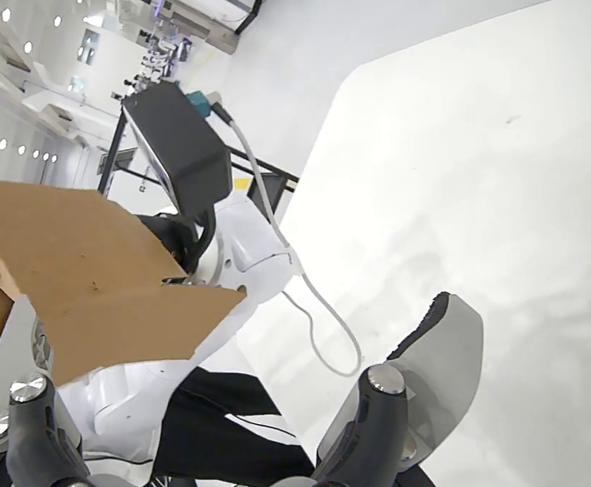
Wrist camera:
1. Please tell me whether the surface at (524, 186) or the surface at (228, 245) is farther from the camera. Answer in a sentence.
When the surface at (524, 186) and the surface at (228, 245) are compared by camera distance, the farther is the surface at (524, 186).
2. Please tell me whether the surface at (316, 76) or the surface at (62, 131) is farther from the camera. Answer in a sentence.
When the surface at (316, 76) and the surface at (62, 131) are compared by camera distance, the farther is the surface at (62, 131).
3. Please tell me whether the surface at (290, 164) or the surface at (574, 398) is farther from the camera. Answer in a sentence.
When the surface at (290, 164) and the surface at (574, 398) are compared by camera distance, the farther is the surface at (290, 164).
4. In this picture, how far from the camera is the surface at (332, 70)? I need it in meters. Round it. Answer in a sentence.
The range from the camera to the surface at (332, 70) is 2.3 m.
